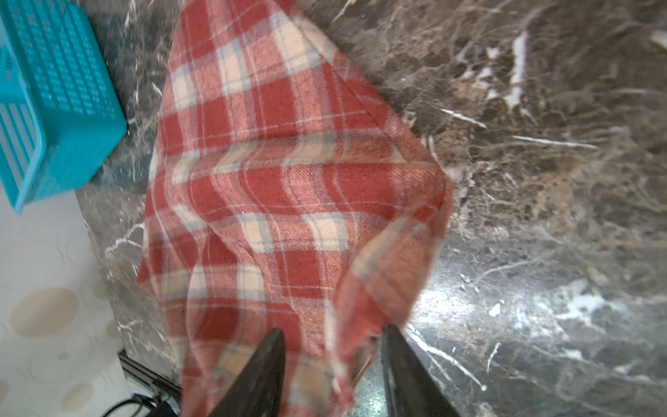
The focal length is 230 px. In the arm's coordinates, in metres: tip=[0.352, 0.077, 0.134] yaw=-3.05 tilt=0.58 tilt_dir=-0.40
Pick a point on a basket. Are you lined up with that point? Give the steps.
Basket: pixel (63, 128)
Going straight down, the gripper lands at: (402, 243)
Gap right in the image ≈ -0.421 m
Gap up in the image ≈ 0.101 m
Image right, in the arm's axes = (cos(yaw), sin(yaw)) = (cos(-3.05), sin(-3.05)) = (-0.996, -0.091)
Image up, in the arm's axes = (-sin(yaw), cos(yaw)) = (0.091, -0.996)
Move = gap right × image right + gap up × image up = -0.421 × (-0.996, -0.091) + 0.101 × (0.091, -0.996) = (0.429, -0.062) m
Target = tip + move = (0.352, 0.077) + (0.429, -0.062) = (0.781, 0.015) m
Length of the move = √(0.429² + (-0.062)²) = 0.433 m
Lined up (within 0.02 m)? 0.433 ≥ 0.02, so no
